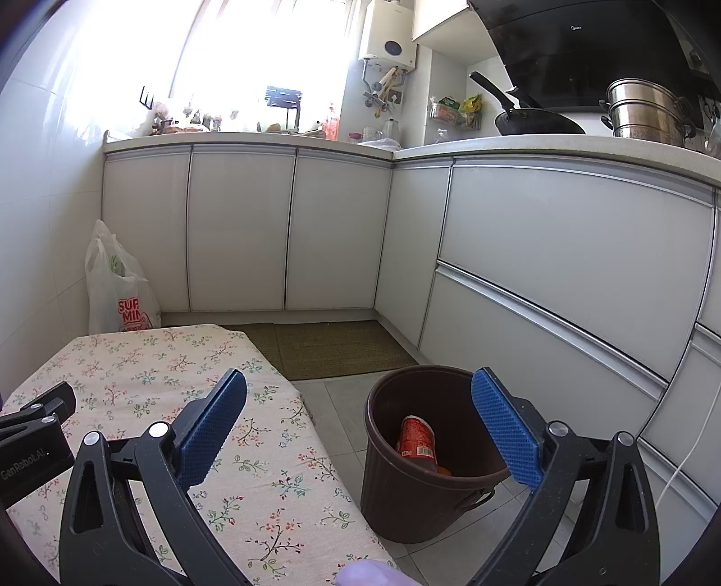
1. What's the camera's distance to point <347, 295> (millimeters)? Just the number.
1198
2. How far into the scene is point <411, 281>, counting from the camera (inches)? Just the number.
38.3
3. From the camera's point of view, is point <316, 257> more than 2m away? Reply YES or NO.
NO
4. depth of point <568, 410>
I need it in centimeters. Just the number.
40.0
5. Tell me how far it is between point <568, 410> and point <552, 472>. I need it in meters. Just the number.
0.545
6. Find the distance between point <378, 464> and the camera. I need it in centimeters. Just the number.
32.2
